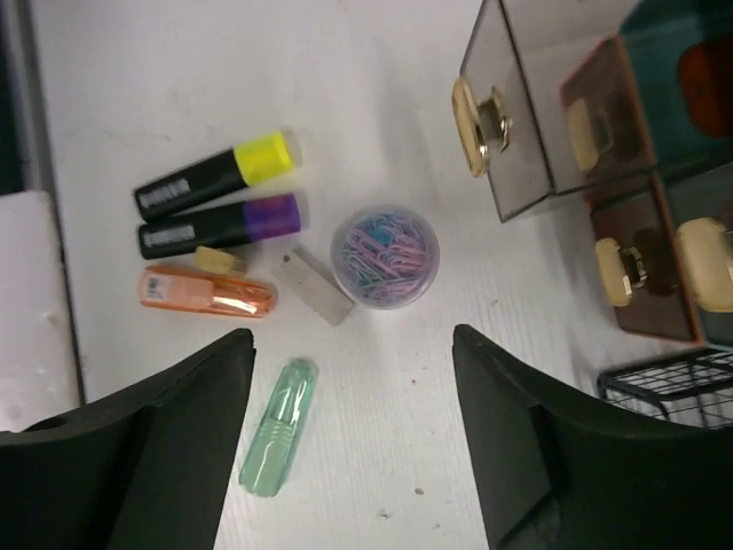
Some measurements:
For a narrow frame that holds only half the photo, right or left, which half should go in so the yellow highlighter seen at x=219, y=177 is included?
left
Turned upside down by a half turn, would the image show the purple highlighter seen at x=219, y=225 in its right half?
yes
If you index the photo as a matrix with rows counted from the top, does the small white block seen at x=318, y=288 sit in an earlier row than the green marker seen at x=277, y=427?
yes
If the robot grabbed at the view's centre and missed the yellow highlighter seen at x=219, y=177, on which side of the yellow highlighter seen at x=219, y=177 did that attempt land, right or left?
right
